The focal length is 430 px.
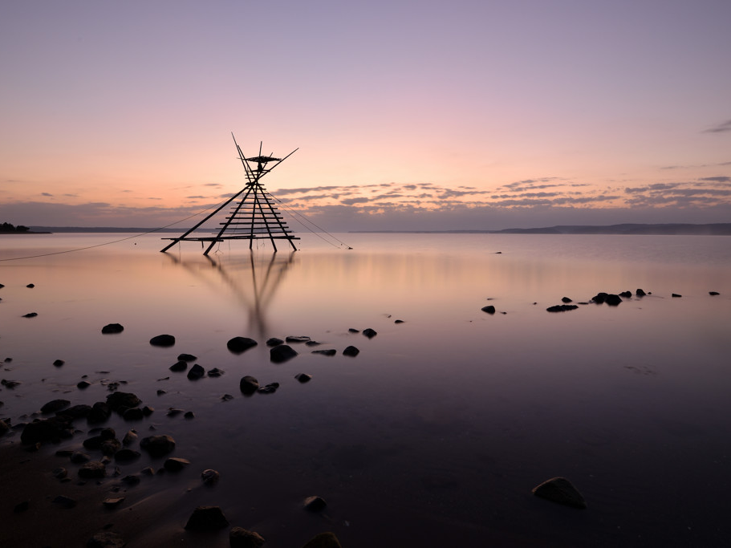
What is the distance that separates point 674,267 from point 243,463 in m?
44.4

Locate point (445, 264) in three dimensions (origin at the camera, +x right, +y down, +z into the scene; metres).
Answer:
(7.50, -0.89, 41.17)

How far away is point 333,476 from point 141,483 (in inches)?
92.6

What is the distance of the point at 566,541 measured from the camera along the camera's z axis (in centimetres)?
465

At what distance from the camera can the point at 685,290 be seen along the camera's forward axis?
25409mm

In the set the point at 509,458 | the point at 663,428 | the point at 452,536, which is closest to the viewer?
the point at 452,536

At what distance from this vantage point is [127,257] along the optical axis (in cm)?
4725

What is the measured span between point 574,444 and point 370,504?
11.6 feet

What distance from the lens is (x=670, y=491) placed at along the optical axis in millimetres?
5609

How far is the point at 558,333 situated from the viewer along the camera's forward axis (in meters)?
14.2

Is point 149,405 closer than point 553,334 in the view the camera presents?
Yes

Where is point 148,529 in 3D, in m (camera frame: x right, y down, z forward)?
(-2.24, 2.65, 4.39)

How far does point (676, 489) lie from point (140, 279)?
2833 cm

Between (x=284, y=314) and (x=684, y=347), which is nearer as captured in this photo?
(x=684, y=347)

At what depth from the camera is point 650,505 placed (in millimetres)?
5321

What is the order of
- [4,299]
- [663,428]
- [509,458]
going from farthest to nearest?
[4,299] > [663,428] > [509,458]

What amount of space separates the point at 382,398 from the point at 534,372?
4123 mm

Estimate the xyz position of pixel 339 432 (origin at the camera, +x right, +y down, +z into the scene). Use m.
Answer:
(-0.43, 2.50, 6.84)

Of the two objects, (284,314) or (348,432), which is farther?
(284,314)

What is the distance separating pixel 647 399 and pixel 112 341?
1308 cm

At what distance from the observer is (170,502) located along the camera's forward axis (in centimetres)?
485

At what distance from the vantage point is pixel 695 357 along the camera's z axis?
12.1 metres

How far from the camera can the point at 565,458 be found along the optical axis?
20.8ft
